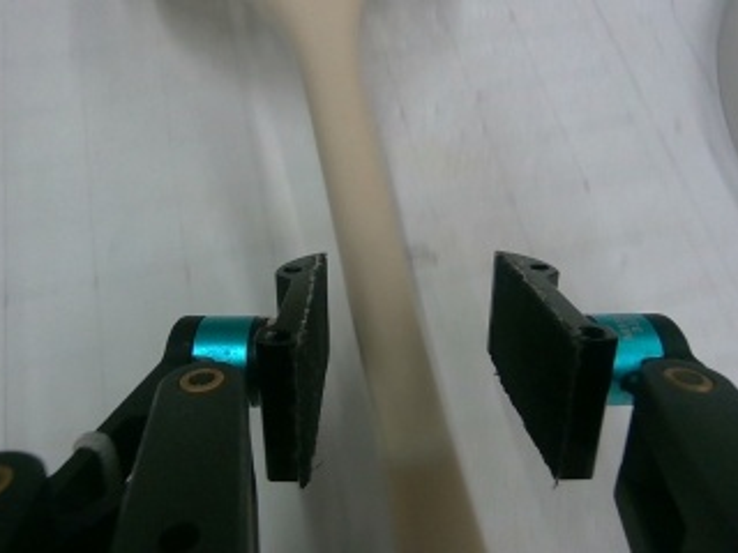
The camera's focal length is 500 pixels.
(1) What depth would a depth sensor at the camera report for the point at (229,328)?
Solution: 3.1 inches
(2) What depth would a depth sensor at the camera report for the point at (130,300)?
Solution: 5.2 inches
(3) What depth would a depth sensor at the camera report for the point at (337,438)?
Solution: 4.9 inches
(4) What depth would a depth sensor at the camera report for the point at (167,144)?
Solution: 5.8 inches
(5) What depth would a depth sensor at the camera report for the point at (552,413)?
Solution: 3.0 inches
